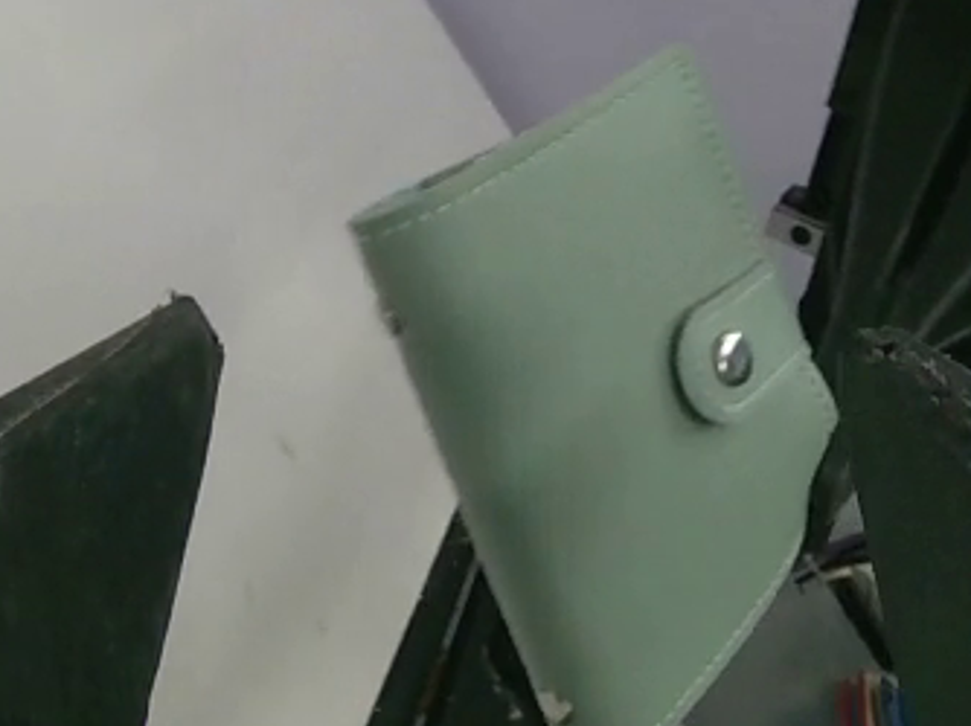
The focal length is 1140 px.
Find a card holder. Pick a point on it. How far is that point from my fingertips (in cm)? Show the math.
Where the fingertips would meet: at (525, 358), depth ≈ 14.9 cm
Card holder: at (609, 361), depth ≈ 19.2 cm
Forward = object depth - fingertip depth = 19.2 - 14.9 = 4.3 cm
Right of the fingertips ≈ 1.2 cm
Down from the fingertips ≈ 0.6 cm
Total distance = √(forward² + right² + down²) = √(4.3² + 1.2² + 0.6²) = 4.5 cm
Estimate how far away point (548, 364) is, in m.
0.186
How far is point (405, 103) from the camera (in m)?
0.663
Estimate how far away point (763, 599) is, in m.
0.212
